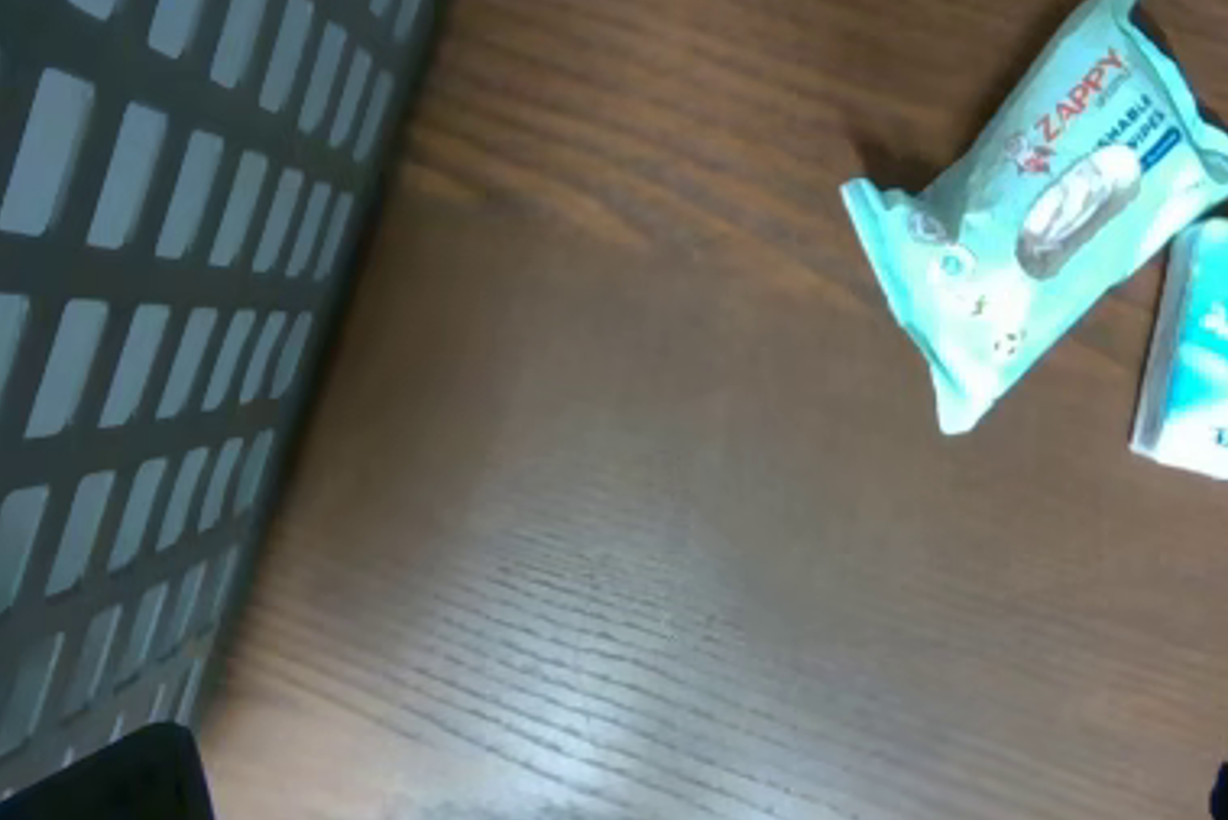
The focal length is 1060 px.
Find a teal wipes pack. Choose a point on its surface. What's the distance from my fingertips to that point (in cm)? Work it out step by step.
Where the fingertips would meet: pixel (692, 787), depth ≈ 9.5 cm
Teal wipes pack: pixel (1100, 163), depth ≈ 29.6 cm
Ahead = object depth - fingertip depth = 29.6 - 9.5 = 20.1 cm
Right of the fingertips ≈ 11.3 cm
Down from the fingertips ≈ -10.5 cm
Distance = √(ahead² + right² + down²) = √(20.1² + 11.3² + (-10.5)²) = 25.3 cm
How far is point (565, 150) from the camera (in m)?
0.346
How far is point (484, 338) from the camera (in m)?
0.350
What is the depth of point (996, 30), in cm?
33.4
